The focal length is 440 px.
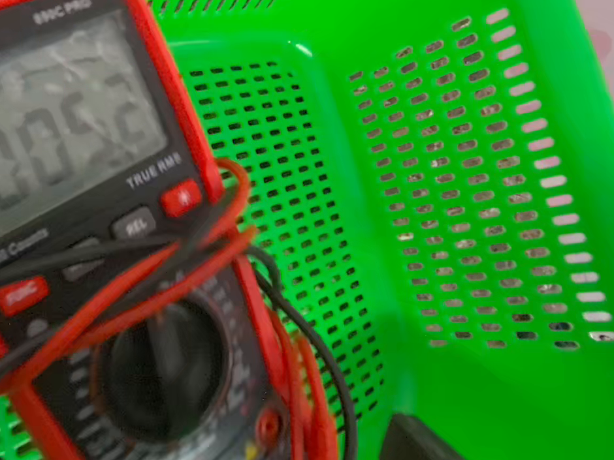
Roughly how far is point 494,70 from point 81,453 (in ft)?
0.607

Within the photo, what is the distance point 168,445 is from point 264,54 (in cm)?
16.3

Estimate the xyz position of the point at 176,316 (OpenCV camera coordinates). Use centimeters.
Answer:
(-3.4, 2.1, 11.1)

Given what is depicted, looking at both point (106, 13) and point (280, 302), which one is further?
point (280, 302)

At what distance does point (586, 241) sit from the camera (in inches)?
7.65

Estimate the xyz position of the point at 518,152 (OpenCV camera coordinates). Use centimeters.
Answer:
(7.5, -2.9, 19.6)

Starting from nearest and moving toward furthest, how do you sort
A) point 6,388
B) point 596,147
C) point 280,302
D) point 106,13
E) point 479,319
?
point 6,388 < point 106,13 < point 280,302 < point 596,147 < point 479,319

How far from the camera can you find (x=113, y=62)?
105mm

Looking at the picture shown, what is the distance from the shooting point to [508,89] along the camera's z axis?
0.191 metres

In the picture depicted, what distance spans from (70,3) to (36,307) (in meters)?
0.073

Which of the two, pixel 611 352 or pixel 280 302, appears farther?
pixel 611 352

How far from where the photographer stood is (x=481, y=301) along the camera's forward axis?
0.225 meters

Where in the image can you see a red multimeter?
[36,124]

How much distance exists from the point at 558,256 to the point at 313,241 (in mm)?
89

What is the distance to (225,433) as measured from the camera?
0.382 ft

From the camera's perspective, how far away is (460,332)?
0.236 m

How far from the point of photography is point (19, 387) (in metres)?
0.084

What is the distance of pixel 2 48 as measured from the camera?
0.284 ft
